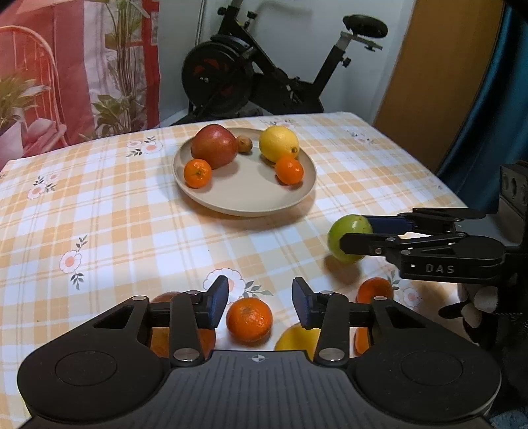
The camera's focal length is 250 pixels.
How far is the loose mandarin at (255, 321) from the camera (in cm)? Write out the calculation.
Real size ≈ 3.8 cm
Endpoints: (225, 321), (273, 321)
Size in the image = 273 - 225 = 48 px
Depth = focal length * real size / size in the image = 250 * 3.8 / 48 = 19.8 cm
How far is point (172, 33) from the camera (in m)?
1.06
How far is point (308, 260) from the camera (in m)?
0.27
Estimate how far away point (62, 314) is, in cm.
17.5
